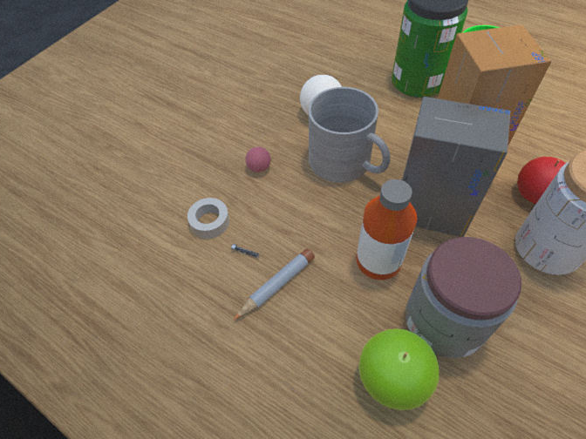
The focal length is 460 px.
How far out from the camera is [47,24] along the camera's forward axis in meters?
1.980

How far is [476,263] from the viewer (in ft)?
1.435

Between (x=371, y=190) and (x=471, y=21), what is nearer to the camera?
(x=371, y=190)

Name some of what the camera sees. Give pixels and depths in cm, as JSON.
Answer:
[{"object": "bottle", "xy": [386, 231], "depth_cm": 47.5}, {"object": "ball", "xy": [257, 159], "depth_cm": 63.2}, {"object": "marker", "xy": [276, 281], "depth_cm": 54.1}]

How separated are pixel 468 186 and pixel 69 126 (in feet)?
2.003

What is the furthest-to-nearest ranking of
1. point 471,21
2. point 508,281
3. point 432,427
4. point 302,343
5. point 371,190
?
point 471,21 → point 371,190 → point 302,343 → point 432,427 → point 508,281

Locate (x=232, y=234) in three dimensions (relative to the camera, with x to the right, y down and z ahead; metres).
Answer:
(-0.081, 0.020, 0.600)

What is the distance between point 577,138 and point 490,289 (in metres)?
0.392

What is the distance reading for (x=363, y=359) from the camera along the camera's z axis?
0.453 metres

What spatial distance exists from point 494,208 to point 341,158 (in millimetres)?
212

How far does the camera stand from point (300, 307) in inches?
21.19

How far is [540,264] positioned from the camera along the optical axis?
0.544 m

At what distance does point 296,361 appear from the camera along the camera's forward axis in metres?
0.502

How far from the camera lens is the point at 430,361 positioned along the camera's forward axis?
436 millimetres

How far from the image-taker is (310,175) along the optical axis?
654 millimetres

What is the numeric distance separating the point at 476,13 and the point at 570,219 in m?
0.552

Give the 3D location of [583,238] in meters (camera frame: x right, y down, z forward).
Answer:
(0.300, 0.019, 0.485)

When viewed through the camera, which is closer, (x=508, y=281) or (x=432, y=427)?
(x=508, y=281)
